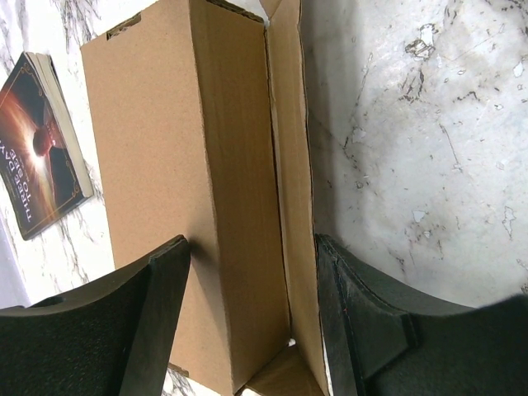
the dark book at column 43, row 169 side relative to gripper (left/right): Left.
required lateral move for the box at column 195, row 87: Left.
the dark book at column 43, row 169 approach depth from fingertips: 0.167 meters.
gripper advance to level with the box at column 195, row 87: 0.037 meters.
